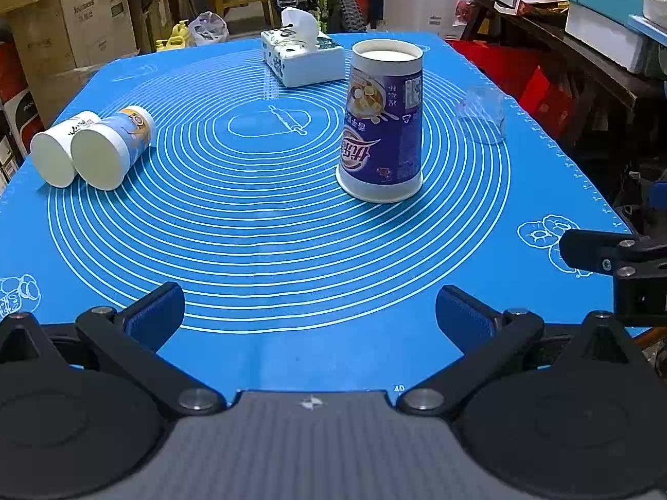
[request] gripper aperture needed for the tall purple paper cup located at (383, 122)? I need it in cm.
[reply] approximately 6.2 cm
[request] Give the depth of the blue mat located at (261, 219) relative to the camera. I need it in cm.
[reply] approximately 31.3 cm
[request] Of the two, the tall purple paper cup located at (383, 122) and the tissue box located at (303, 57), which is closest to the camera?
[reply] the tall purple paper cup
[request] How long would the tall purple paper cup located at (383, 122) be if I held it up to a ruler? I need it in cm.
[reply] approximately 13.6 cm
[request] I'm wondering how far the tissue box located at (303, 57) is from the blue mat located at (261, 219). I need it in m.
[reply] approximately 0.263 m
